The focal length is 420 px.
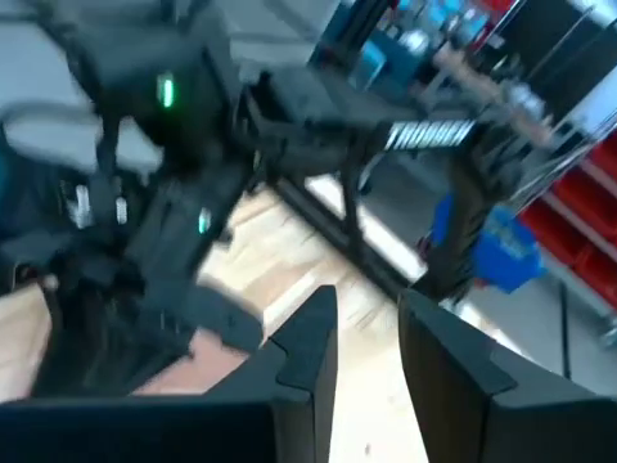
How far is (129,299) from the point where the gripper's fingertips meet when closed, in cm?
15.3

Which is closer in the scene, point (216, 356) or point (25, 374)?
point (25, 374)

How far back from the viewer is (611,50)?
3040 millimetres

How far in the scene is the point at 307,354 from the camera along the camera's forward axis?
0.069m

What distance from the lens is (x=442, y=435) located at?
0.074 meters

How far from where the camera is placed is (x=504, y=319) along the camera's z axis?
99.30 inches

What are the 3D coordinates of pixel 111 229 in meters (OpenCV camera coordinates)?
(-0.105, -0.001, 0.226)

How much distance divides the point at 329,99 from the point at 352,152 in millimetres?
42

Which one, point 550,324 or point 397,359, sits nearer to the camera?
point 397,359

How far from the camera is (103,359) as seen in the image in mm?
216

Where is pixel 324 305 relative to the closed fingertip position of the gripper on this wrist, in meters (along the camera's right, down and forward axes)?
(-0.012, -0.002, -0.016)

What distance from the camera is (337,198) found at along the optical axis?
83.6cm

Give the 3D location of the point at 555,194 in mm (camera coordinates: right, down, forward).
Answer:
(1783, -264, 2896)

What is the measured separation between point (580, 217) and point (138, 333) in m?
3.312

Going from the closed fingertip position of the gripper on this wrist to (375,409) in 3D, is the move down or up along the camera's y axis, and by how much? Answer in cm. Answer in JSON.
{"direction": "down", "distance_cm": 22.2}

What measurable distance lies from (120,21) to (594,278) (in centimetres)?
349.8

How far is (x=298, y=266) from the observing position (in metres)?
0.668

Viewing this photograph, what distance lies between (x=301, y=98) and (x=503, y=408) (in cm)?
23.9

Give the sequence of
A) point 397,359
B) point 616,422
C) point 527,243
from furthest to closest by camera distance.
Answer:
1. point 527,243
2. point 397,359
3. point 616,422

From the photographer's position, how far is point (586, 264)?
2.949m

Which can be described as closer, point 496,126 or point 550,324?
point 496,126

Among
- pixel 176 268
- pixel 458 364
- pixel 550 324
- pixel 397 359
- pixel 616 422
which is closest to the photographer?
pixel 616 422

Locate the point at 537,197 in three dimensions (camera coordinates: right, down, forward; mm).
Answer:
(1703, -253, 2993)

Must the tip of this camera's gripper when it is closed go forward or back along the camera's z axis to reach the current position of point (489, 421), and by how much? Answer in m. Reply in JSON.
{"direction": "back", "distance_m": 0.052}

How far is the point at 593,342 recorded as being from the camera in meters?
2.914

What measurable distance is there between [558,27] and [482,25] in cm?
67.8

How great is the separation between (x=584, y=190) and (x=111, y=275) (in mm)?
3403
